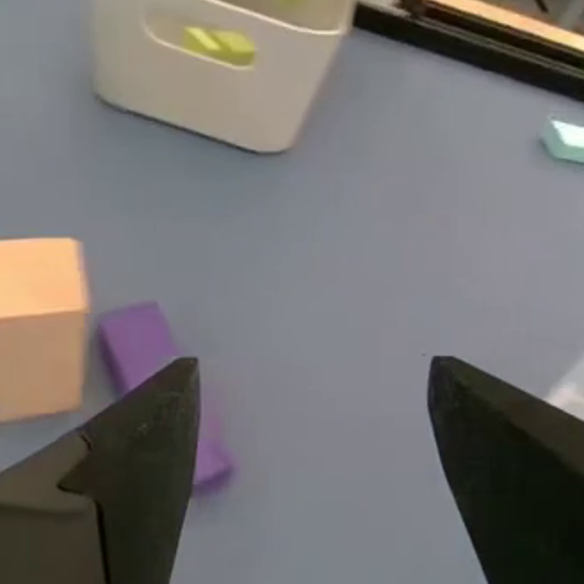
From the tips of the fingers, how far is it to the salmon block at (29, 328)? Tell me briefly.
=> Distance from the fingertips to the salmon block at (29, 328): 94mm.
Lateral offset direction of the purple block at (145, 358) relative to the TCP: left or right? Use a full sentence.
=> The side of the gripper that the purple block at (145, 358) is on is the left.
Along the approach direction, how far must the gripper still advance to reach the purple block at (145, 358)? Use a full sentence.
=> Looking down the gripper's axis, the fingertips are behind the purple block at (145, 358) by 91mm.
